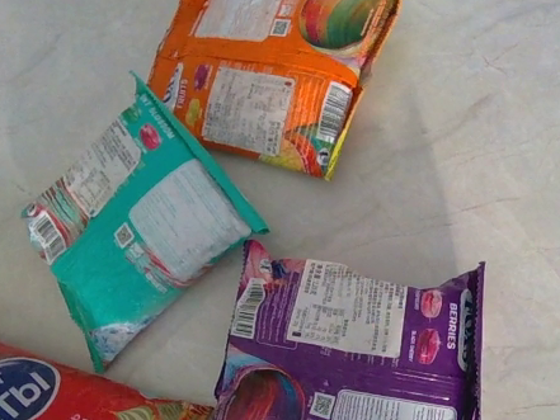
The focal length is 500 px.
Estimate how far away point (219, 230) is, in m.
0.298
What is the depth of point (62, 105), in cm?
39.8
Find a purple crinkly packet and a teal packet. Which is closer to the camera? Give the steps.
Purple crinkly packet: pixel (349, 386), depth ~ 25.2 cm
Teal packet: pixel (140, 217), depth ~ 30.5 cm
Comparison: 25.2 < 30.5
Closer: purple crinkly packet
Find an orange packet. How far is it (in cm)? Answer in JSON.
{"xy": [262, 67], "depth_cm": 31.7}
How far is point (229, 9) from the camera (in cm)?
33.8
